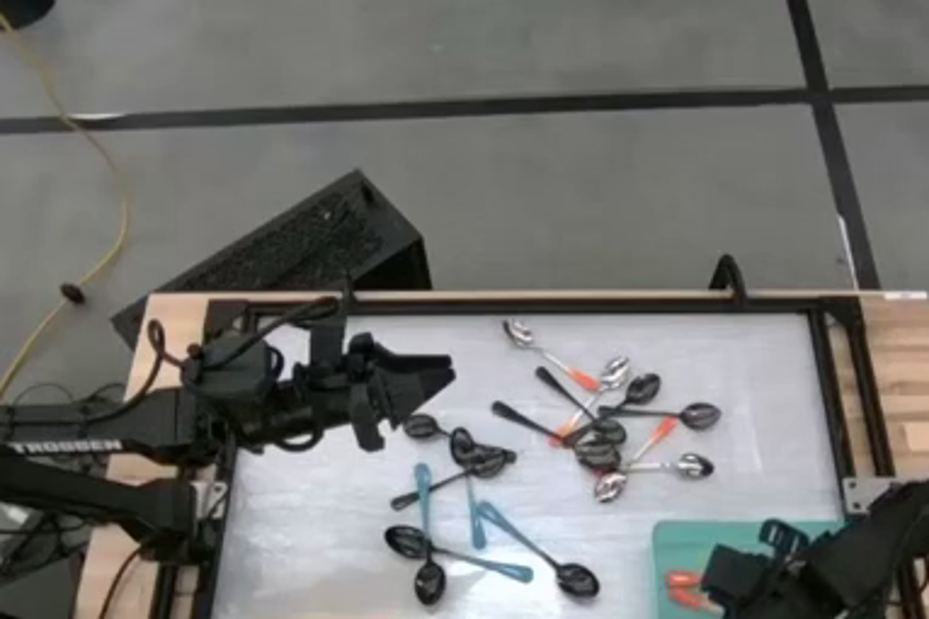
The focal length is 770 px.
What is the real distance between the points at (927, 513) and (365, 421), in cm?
49.7
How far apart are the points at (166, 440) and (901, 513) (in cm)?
66.4
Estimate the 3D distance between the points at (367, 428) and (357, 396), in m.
0.030
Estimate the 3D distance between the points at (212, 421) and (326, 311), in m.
0.142
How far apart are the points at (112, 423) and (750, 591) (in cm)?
65.5
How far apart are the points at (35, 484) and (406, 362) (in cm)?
40.4
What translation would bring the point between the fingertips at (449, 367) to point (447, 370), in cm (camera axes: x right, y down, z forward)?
0.0, 0.4, -2.2
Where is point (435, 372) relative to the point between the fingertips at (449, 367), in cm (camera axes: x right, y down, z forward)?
-1.1, 0.6, -2.7
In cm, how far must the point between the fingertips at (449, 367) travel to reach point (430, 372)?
3.3
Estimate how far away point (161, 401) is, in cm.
72.0
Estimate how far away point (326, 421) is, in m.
0.730
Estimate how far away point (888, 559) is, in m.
0.682
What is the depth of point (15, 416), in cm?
68.9
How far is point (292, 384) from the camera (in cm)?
72.5
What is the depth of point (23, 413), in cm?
69.2
